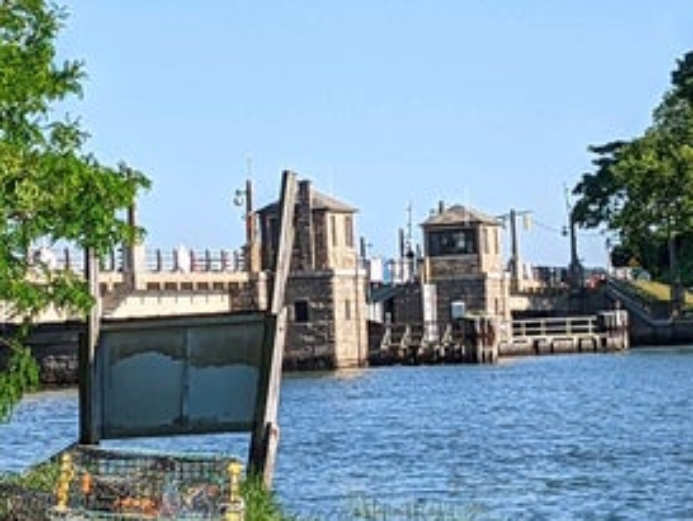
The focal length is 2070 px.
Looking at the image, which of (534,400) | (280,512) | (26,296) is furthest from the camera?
(534,400)

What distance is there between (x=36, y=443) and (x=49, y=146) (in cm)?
2777

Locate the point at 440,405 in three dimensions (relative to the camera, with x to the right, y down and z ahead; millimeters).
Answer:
(2934, 4532, 65110)

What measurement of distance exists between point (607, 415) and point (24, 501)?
133 ft

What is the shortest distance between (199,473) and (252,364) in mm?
6085

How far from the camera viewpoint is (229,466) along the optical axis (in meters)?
16.0

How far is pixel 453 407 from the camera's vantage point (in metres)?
63.3

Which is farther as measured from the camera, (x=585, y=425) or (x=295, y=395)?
(x=295, y=395)

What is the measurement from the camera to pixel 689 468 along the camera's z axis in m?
37.3

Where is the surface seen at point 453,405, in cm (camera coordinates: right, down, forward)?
(332, 452, 6494)

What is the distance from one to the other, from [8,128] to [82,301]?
1.96 m

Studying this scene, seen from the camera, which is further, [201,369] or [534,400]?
[534,400]

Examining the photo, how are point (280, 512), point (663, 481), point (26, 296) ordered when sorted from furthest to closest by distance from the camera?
1. point (663, 481)
2. point (280, 512)
3. point (26, 296)

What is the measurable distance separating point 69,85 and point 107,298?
2272 inches

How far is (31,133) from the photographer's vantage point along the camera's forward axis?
21.4 m

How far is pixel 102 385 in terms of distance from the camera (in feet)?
71.6

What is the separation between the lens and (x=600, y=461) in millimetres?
39635

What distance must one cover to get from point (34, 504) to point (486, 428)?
3662 centimetres

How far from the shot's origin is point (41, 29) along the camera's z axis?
21991 mm

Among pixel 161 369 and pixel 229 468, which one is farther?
pixel 161 369

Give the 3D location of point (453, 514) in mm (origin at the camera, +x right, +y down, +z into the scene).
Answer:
(1450, 3462, 28371)

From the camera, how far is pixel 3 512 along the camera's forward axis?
622 inches

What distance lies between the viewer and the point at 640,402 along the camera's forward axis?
6040 centimetres
